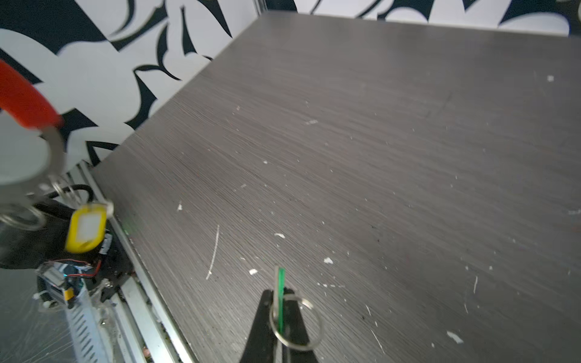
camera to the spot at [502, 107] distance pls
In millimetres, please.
304 mm.
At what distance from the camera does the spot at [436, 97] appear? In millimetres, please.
344 mm.
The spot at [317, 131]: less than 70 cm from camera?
Yes.
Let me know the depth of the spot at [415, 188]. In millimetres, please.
281 mm.
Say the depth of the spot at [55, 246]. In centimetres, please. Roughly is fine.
28 cm.
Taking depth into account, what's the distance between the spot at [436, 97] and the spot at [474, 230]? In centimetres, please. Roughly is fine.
22 cm.
